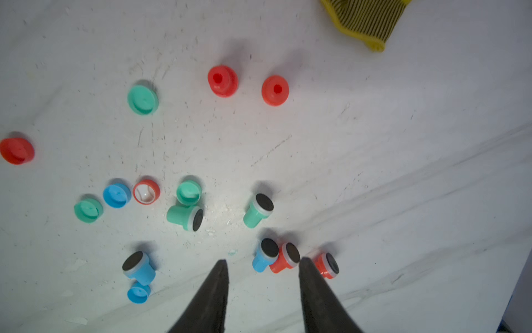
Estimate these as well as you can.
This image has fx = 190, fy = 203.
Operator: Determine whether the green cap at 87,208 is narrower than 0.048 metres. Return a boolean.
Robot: true
